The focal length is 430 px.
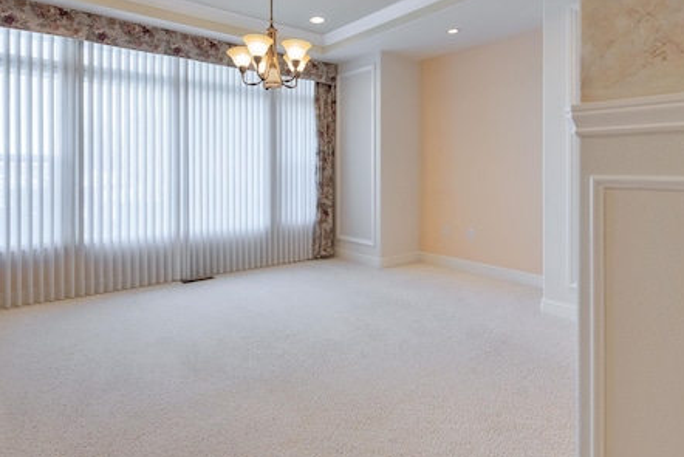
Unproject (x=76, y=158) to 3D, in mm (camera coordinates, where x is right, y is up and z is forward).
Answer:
(-2309, 611, 3677)

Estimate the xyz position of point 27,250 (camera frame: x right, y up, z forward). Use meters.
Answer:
(-2.60, -0.17, 3.53)

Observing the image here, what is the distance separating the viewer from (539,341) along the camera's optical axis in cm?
287

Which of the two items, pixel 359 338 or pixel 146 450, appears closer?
pixel 146 450

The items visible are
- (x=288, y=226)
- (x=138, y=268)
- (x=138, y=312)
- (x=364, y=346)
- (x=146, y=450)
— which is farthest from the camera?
(x=288, y=226)

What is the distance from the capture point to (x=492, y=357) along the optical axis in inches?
104

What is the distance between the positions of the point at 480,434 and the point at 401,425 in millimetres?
323

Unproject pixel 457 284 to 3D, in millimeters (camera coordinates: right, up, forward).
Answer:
(1147, -545, 4366)

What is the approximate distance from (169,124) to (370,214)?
243 centimetres

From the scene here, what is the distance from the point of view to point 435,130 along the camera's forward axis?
5.21 m

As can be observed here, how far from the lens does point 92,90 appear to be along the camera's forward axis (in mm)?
3709

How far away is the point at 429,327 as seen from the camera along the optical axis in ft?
10.3

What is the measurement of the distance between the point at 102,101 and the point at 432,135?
3.58m

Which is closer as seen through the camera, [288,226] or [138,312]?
[138,312]

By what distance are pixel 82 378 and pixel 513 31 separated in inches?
176

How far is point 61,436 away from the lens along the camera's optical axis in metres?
1.80

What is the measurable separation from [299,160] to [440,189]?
5.75 ft

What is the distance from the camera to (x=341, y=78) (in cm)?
536

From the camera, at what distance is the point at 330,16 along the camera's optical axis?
13.9 feet

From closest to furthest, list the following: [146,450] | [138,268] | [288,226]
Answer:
[146,450], [138,268], [288,226]

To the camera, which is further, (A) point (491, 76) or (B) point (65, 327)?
(A) point (491, 76)

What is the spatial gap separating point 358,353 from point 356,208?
2875mm

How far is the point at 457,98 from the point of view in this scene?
16.1 ft
